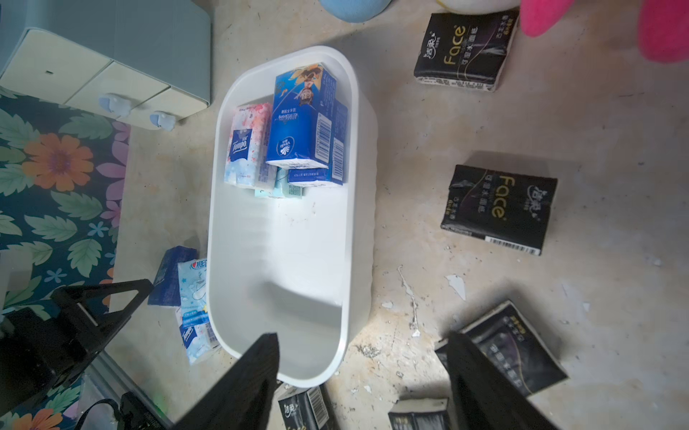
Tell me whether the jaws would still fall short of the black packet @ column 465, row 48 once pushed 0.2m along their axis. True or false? False.
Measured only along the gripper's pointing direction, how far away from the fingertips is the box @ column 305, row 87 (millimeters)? 151mm more.
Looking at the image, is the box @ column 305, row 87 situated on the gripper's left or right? Pretty sure it's left.
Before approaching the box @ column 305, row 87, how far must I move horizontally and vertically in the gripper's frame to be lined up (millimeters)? Shift 39mm left and 85mm up.
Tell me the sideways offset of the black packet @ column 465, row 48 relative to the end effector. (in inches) 3.1in right, approximately.
